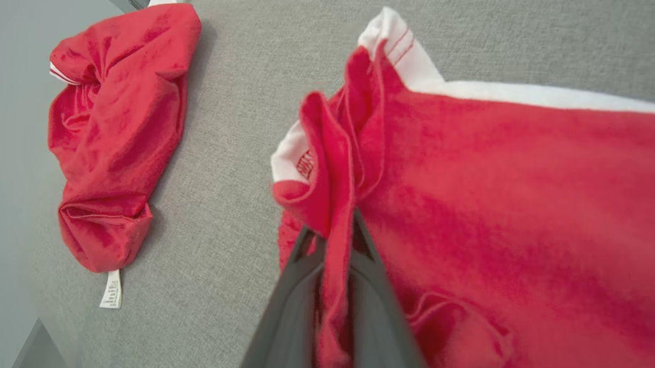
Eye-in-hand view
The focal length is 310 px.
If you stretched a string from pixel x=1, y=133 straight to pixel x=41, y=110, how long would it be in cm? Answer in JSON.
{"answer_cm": 9.4}
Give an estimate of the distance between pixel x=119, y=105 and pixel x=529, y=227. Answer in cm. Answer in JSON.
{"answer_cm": 31.0}
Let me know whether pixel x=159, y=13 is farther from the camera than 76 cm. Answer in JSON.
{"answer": false}
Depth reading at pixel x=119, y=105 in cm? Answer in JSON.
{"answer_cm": 26.8}
